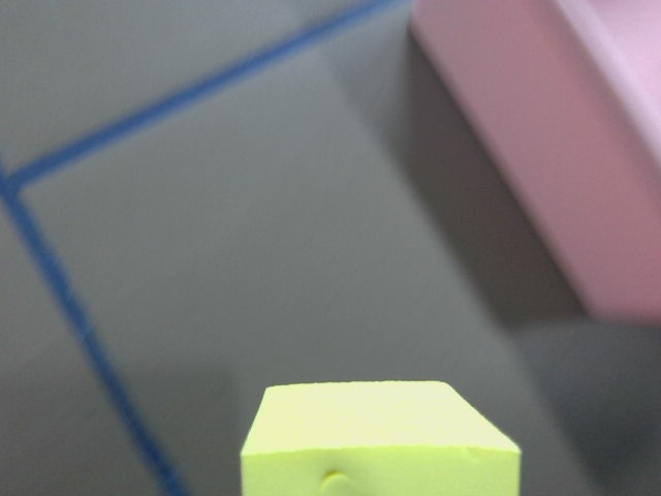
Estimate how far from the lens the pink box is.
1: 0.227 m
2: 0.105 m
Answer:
1
